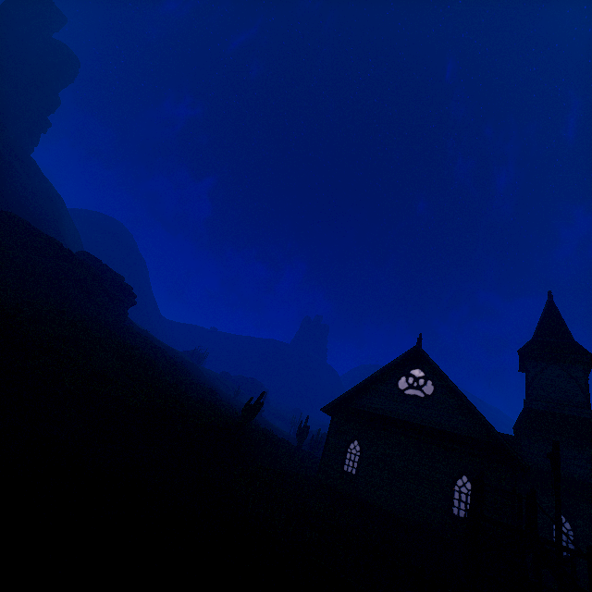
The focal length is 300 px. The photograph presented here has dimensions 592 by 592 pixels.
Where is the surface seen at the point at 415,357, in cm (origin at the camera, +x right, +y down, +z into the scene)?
(785, 403, 1941)

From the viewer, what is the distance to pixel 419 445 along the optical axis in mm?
16625

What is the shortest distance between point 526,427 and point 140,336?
39685 mm

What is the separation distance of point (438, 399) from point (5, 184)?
6045cm

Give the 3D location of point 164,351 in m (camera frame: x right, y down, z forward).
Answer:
(-17.99, 7.51, 40.41)

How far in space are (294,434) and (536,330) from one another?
5594cm

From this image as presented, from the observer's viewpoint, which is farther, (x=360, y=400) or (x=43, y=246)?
(x=43, y=246)

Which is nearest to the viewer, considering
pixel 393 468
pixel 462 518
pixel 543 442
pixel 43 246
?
pixel 462 518

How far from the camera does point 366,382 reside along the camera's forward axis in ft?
63.9

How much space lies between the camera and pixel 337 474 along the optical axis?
1811 cm

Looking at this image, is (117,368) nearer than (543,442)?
Yes

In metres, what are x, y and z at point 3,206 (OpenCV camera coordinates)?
(-38.17, -11.64, 38.59)

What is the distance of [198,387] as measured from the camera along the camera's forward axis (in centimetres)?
3394

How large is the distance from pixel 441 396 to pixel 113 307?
36.1 metres

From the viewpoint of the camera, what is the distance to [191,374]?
133ft

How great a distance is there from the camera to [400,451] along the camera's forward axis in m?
17.0

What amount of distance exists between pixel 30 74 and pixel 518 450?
290 feet

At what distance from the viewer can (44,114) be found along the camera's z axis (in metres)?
57.5

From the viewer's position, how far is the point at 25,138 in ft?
178

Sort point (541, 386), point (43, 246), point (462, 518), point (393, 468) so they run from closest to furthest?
point (462, 518), point (393, 468), point (541, 386), point (43, 246)

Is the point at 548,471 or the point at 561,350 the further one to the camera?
the point at 561,350

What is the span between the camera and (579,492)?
16156mm

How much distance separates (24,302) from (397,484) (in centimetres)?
2564
